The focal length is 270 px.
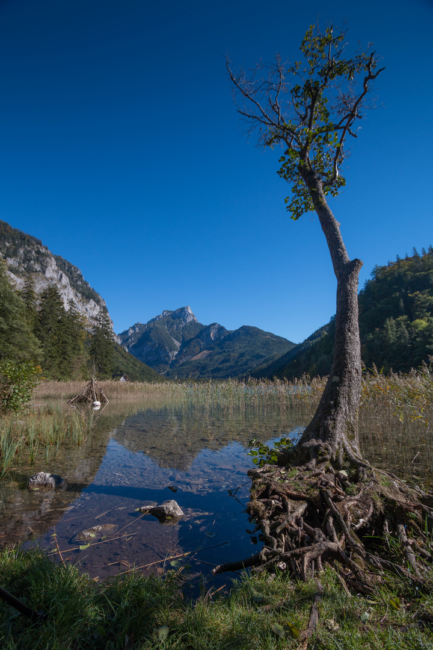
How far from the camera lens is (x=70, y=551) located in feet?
9.52

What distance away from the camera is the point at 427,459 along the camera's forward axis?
6.04 metres

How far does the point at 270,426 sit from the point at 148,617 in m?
9.94

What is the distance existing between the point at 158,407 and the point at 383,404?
561 inches

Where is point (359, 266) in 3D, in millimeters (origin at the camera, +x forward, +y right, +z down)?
(4703, 2523, -1025)

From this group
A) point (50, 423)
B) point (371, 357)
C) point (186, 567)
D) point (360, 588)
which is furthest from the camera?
point (371, 357)

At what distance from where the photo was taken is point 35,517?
3.64 metres

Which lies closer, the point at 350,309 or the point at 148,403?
the point at 350,309

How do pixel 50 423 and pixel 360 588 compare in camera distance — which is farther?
pixel 50 423

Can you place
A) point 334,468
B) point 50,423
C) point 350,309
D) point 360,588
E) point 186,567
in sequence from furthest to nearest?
point 50,423 > point 350,309 > point 334,468 > point 186,567 > point 360,588

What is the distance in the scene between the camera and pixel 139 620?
1760 millimetres

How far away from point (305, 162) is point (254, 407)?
1527 centimetres

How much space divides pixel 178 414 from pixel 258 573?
542 inches

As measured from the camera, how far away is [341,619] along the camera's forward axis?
172 centimetres

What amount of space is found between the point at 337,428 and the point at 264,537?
2.20 m

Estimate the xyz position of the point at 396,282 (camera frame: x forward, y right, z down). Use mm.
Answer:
(71375, 48280, -11365)

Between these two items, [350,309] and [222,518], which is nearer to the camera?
[222,518]

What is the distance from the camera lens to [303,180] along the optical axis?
6395mm

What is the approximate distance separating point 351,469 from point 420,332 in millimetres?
52262

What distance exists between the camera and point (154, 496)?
4660mm

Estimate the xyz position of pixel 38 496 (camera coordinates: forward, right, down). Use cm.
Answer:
(431, -289, 278)

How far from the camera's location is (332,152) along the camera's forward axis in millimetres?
6070

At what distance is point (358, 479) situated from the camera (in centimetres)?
348
